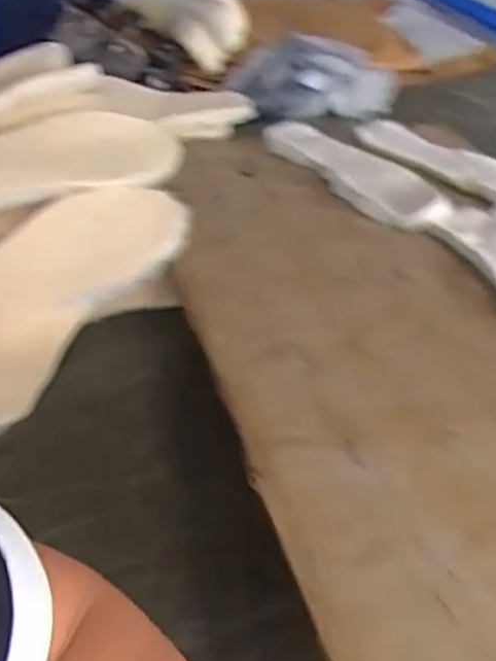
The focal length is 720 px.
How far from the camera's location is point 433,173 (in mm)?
891

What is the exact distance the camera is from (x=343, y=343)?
639 mm

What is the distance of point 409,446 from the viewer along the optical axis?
0.524 m

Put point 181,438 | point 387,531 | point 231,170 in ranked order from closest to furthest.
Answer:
point 387,531, point 181,438, point 231,170

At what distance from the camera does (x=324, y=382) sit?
58.1 cm

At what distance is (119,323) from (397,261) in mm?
289

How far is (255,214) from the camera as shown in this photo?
31.05 inches

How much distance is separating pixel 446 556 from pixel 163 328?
1.194 feet

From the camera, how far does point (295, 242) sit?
0.752 meters

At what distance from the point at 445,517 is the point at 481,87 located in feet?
3.131

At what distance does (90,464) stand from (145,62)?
632 millimetres

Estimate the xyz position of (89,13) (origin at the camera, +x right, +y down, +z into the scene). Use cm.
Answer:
(-24.0, -47.9, 105.4)

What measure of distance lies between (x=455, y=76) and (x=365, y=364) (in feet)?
2.696

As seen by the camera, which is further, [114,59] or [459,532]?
[114,59]

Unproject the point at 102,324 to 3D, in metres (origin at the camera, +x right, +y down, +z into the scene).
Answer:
(-0.144, -0.006, 0.699)

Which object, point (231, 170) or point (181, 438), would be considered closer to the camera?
point (181, 438)

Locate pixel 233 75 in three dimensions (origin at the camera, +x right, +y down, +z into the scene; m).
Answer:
(-0.022, -0.368, 1.027)

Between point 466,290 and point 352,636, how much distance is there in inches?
15.59

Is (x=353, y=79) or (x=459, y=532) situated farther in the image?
(x=353, y=79)

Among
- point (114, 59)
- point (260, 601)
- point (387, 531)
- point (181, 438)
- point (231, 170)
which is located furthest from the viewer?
point (114, 59)

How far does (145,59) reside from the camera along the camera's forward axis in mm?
992

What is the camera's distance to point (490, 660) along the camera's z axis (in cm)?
40.5

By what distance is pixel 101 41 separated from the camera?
3.244 ft
